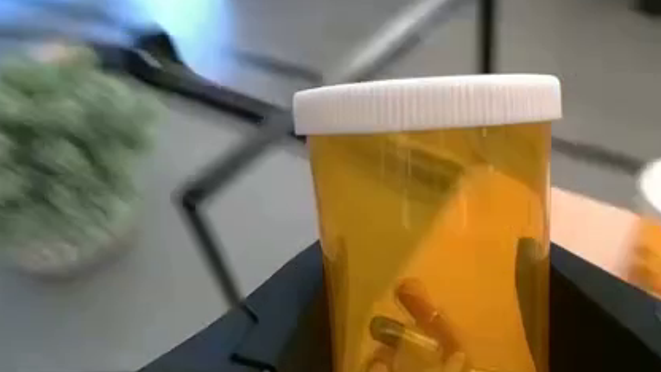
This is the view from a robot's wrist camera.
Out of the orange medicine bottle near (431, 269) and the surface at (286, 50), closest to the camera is the orange medicine bottle near (431, 269).
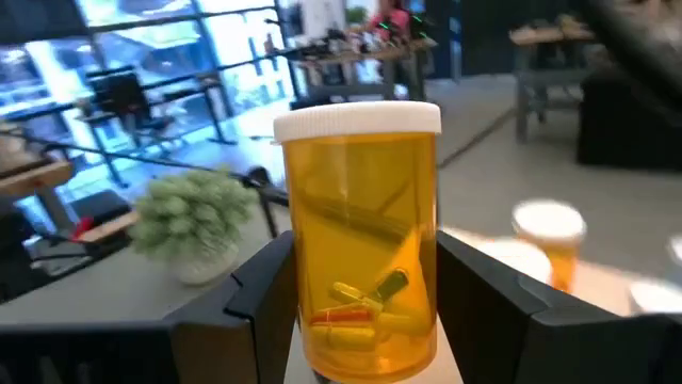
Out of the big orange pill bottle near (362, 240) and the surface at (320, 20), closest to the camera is the big orange pill bottle near (362, 240).
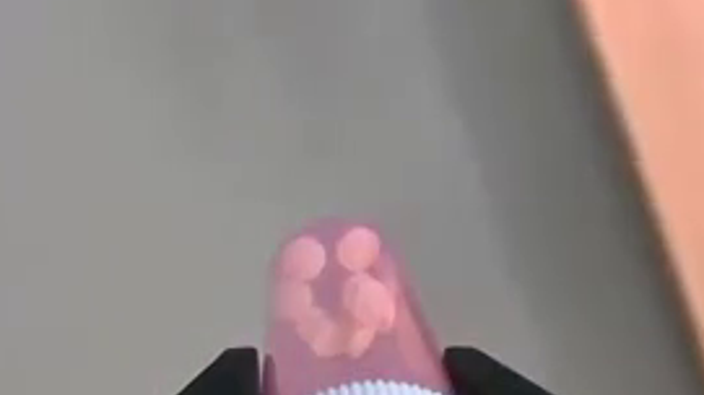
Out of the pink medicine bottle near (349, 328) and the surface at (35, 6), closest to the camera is the pink medicine bottle near (349, 328).
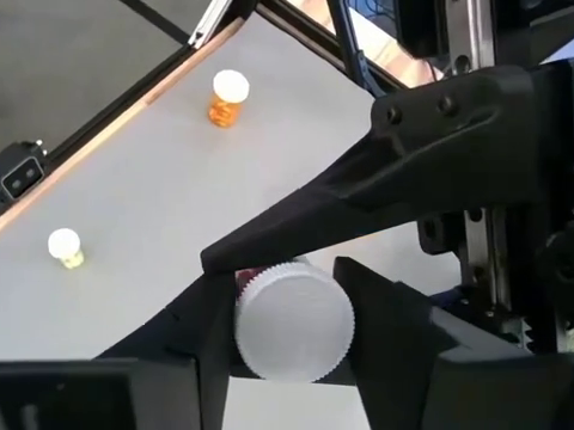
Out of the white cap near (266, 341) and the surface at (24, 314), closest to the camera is the white cap near (266, 341).
